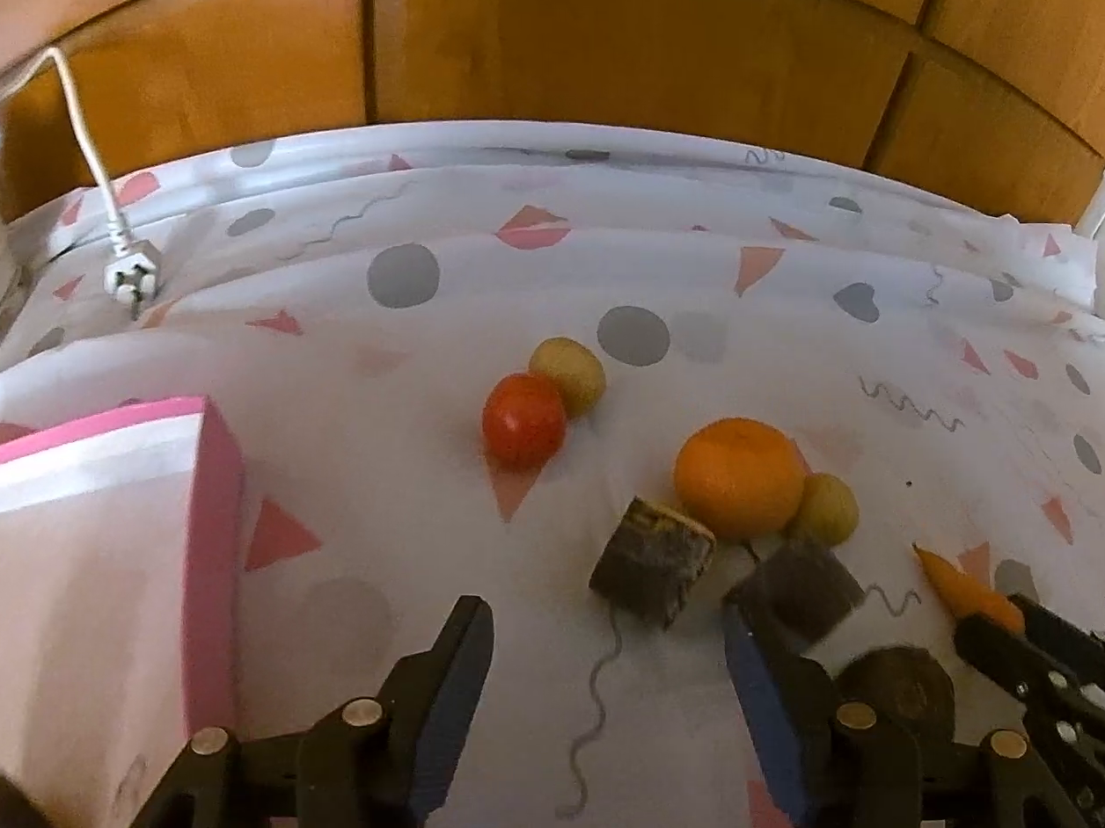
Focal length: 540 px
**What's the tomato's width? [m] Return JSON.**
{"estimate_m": 0.026}

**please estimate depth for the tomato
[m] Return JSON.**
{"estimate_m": 0.161}

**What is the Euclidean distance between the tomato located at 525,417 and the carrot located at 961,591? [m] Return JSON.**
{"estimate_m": 0.165}

